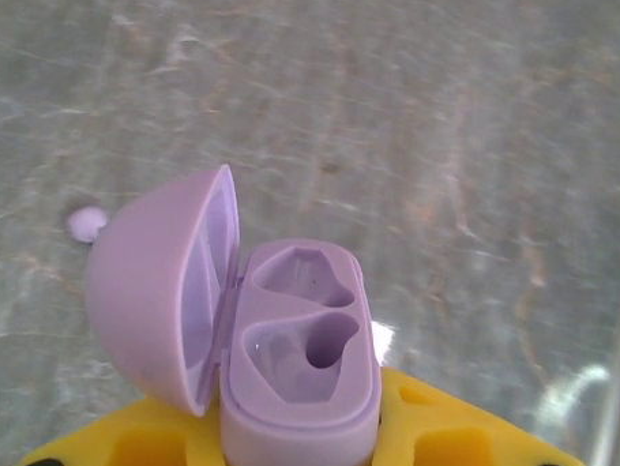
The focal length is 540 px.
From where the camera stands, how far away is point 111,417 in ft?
0.23

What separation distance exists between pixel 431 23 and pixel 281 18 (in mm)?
107

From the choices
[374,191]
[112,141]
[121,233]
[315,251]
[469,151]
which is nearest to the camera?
[121,233]

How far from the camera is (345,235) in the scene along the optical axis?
289 mm

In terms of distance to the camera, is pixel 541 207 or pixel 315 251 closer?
pixel 315 251

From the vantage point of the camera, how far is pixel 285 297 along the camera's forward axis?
0.08 metres

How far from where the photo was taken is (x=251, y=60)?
28.1cm

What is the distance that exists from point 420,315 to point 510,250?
0.08 meters

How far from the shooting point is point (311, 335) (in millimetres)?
78

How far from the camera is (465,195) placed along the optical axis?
330 millimetres

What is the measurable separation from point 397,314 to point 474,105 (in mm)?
149

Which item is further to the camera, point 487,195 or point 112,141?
point 487,195

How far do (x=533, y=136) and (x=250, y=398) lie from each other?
35.3 centimetres

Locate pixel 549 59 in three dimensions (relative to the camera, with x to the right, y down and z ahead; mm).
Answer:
(174, -126, 387)

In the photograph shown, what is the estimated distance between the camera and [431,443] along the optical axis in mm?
70

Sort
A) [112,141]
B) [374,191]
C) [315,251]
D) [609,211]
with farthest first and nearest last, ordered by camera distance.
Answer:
[609,211] → [374,191] → [112,141] → [315,251]

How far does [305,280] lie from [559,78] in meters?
0.37

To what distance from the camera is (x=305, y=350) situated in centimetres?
7.7

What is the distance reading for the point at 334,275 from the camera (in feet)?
0.29

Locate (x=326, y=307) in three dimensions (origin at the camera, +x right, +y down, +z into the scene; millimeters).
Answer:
(2, 11, 80)

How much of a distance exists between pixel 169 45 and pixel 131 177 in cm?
7.2

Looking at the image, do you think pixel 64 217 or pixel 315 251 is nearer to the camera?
pixel 315 251

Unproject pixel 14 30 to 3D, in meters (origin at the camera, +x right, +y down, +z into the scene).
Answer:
(-0.134, -0.091, 0.232)
